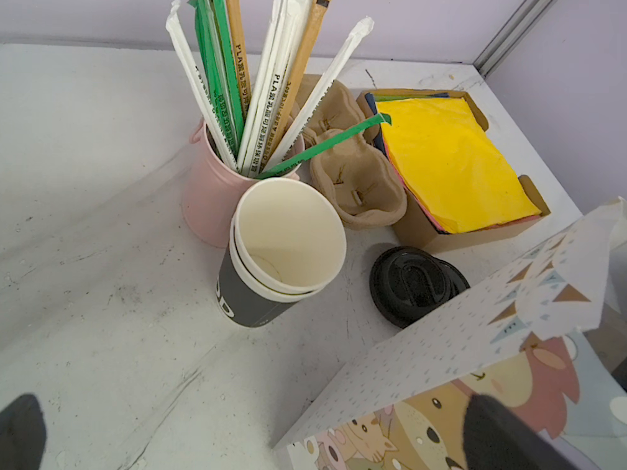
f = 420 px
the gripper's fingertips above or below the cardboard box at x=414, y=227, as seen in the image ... below
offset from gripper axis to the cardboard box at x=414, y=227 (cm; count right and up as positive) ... 17.7, -17.6
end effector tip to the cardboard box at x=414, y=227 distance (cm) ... 42.9
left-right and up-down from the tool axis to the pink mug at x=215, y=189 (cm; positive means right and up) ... -4.0, -8.2
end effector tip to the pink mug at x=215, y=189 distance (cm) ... 27.7
